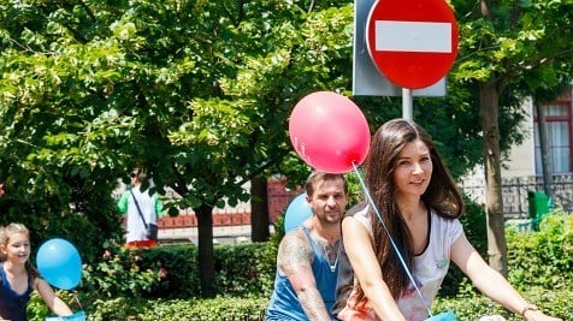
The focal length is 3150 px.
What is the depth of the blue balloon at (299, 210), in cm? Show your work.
Opposite edges: (306, 193), (284, 233)
True span: about 25.6 cm
Apparent span = sqrt((306 - 284)^2 + (233 - 193)^2) = 46 px
Depth = focal length * true span / apparent span = 3150 * 25.6 / 46 = 1753.0 cm
